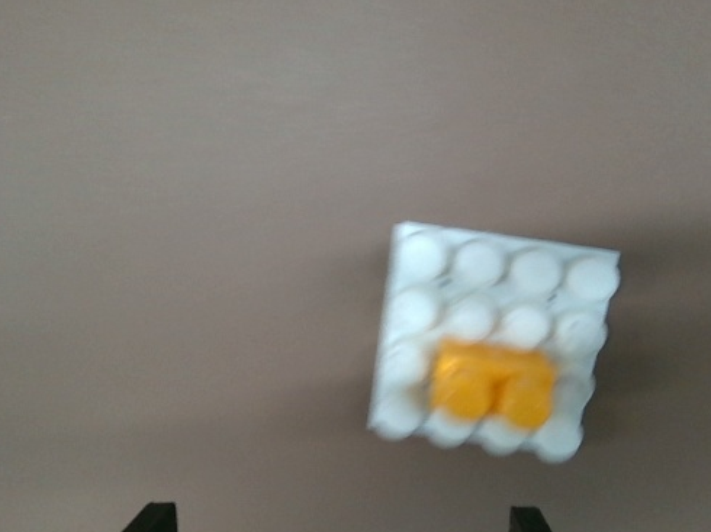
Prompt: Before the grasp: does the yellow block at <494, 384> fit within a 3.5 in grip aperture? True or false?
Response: True

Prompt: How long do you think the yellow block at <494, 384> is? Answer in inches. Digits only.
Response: 2.5

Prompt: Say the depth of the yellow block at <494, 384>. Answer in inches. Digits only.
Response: 11.6

